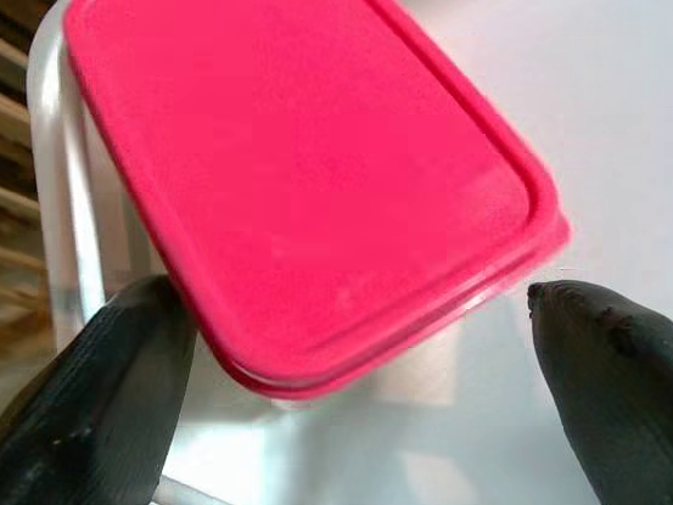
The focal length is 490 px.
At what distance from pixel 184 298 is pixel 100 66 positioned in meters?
0.058

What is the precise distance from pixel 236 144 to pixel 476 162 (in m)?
0.048

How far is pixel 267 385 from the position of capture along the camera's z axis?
79 millimetres

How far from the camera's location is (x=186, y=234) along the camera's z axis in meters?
0.089

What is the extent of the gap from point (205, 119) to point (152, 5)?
36 mm

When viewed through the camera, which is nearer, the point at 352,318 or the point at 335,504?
the point at 352,318

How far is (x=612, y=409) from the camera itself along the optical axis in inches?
3.10

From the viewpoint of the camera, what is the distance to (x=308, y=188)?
0.314 feet

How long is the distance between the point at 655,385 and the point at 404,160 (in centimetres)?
5.7

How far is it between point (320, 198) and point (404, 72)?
0.119ft

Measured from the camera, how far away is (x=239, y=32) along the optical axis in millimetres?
111

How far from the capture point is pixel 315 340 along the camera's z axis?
0.082m

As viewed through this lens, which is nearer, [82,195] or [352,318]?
[352,318]

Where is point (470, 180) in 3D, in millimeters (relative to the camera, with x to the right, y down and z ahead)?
(26, -14, 95)

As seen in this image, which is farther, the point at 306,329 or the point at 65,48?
the point at 65,48

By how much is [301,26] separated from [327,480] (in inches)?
4.40

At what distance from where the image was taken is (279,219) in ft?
0.302

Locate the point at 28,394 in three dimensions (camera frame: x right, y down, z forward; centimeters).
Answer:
(-4.1, 1.9, 6.4)

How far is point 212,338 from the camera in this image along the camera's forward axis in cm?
8.2

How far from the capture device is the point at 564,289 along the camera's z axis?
99 millimetres

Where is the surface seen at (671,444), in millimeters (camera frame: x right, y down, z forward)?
(44, 25, 65)
